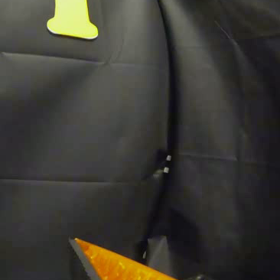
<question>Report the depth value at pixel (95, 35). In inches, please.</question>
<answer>Depth: 28.3 inches.</answer>
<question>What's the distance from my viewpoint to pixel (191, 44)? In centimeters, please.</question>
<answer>It's 78.8 centimeters away.</answer>
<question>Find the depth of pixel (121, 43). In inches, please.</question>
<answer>About 30.3 inches.</answer>
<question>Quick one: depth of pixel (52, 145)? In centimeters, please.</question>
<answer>64.5 centimeters or so.</answer>
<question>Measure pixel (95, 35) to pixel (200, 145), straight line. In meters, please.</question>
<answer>0.490 meters</answer>
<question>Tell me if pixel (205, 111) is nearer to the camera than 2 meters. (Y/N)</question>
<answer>Y</answer>
